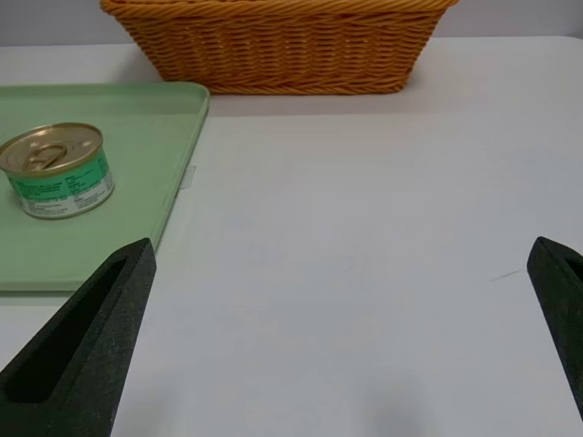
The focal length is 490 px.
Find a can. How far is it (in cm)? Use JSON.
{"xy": [50, 159], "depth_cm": 30.0}
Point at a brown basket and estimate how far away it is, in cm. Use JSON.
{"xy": [242, 46], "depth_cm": 40.9}
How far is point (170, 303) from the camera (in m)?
0.26
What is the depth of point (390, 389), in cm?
21.5
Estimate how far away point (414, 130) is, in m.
0.39
